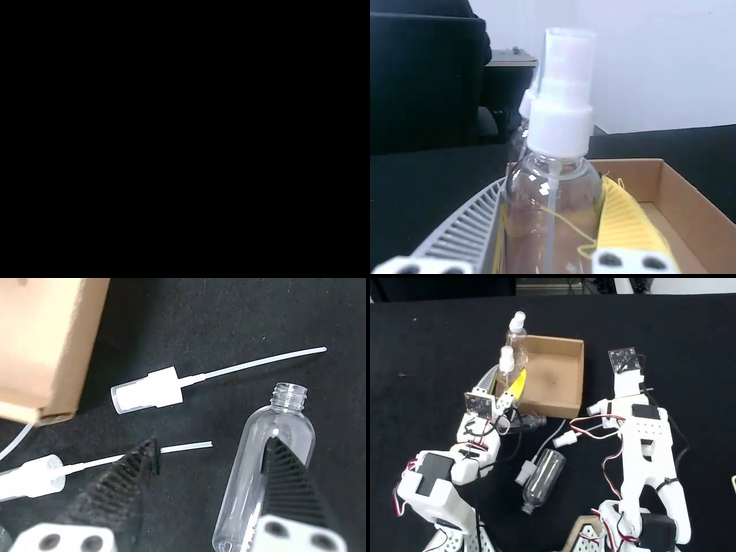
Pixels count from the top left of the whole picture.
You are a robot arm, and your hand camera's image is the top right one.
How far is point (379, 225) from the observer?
245 millimetres

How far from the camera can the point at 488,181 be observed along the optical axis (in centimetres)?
32.3

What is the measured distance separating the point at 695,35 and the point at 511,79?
103.6 centimetres

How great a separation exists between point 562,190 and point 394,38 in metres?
0.450

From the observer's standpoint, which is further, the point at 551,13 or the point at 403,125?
the point at 551,13

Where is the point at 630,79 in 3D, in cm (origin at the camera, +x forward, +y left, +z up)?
(104.3, -33.6, 21.6)

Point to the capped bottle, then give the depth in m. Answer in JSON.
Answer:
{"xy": [553, 211], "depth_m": 0.097}

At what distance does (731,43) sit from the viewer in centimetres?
63.6

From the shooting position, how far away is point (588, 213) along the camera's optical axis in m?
0.100

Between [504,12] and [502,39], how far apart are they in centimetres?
15.5

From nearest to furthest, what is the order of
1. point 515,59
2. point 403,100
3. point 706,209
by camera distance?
point 706,209 < point 403,100 < point 515,59

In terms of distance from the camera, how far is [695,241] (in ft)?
0.765

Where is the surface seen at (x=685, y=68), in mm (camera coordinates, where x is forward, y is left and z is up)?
(783, -416, 196)

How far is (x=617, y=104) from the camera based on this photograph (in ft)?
3.770

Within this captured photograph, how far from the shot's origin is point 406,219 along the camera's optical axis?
0.836 feet

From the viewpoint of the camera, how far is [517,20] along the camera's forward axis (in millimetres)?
1605

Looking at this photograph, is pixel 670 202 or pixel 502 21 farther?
pixel 502 21

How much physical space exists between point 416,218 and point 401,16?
0.330 metres
